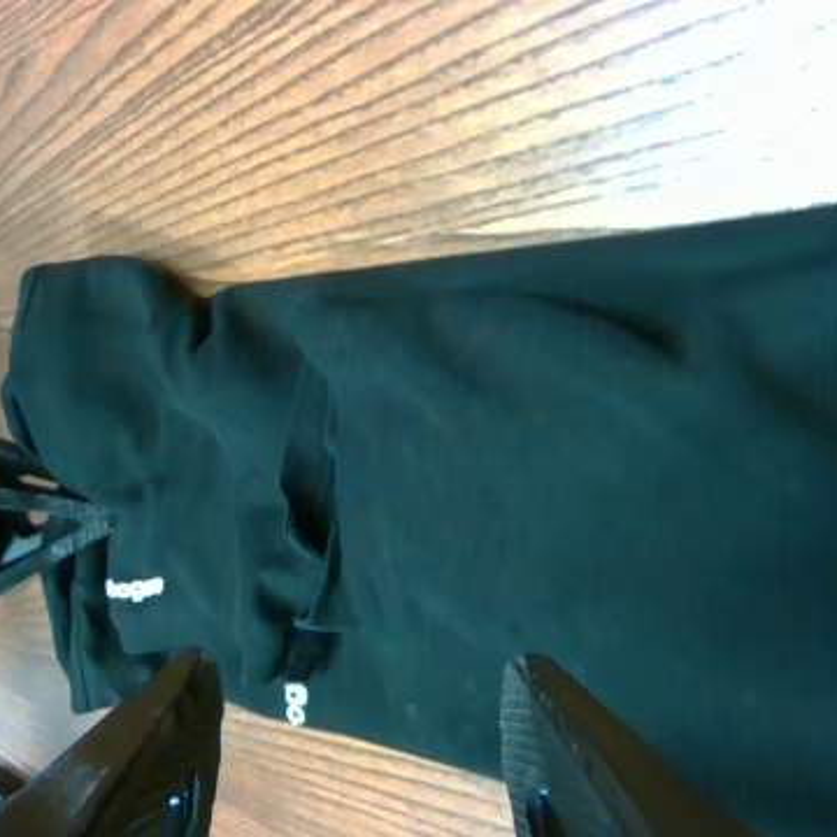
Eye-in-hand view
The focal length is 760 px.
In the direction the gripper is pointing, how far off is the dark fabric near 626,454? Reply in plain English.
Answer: The forward offset of the dark fabric near 626,454 from the gripper's fingertips along the approach axis is 4.5 in.
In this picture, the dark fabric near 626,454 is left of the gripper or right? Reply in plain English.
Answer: Aligning the TCP with the dark fabric near 626,454 requires a shift to the right.
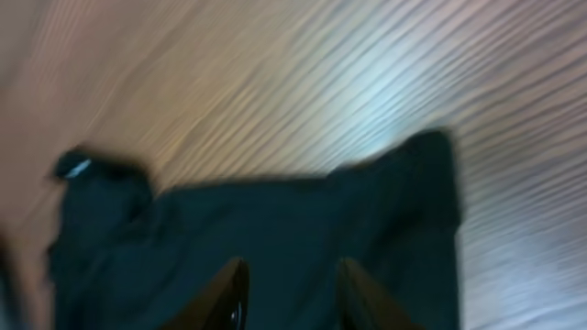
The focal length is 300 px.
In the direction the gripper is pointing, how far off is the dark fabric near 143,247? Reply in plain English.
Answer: The forward offset of the dark fabric near 143,247 from the gripper's fingertips along the approach axis is 9.1 in.
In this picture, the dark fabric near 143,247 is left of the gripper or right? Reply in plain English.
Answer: Aligning the TCP with the dark fabric near 143,247 requires a shift to the left.
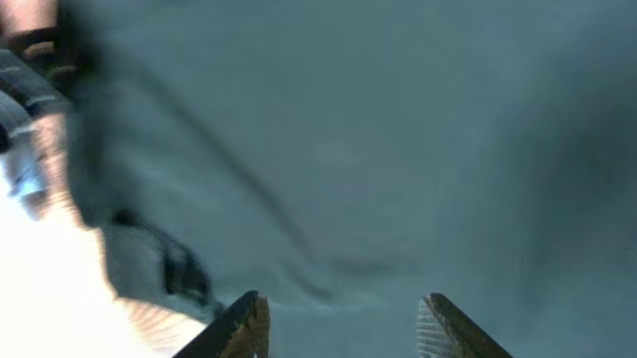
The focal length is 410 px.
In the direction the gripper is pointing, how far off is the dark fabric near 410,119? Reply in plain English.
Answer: The forward offset of the dark fabric near 410,119 from the gripper's fingertips along the approach axis is 7.4 in.
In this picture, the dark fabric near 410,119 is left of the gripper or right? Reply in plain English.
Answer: Aligning the TCP with the dark fabric near 410,119 requires a shift to the right.
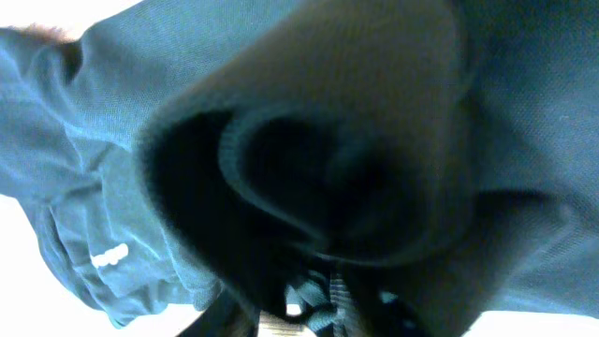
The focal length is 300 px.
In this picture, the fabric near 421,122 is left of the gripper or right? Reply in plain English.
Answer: Aligning the TCP with the fabric near 421,122 requires a shift to the right.
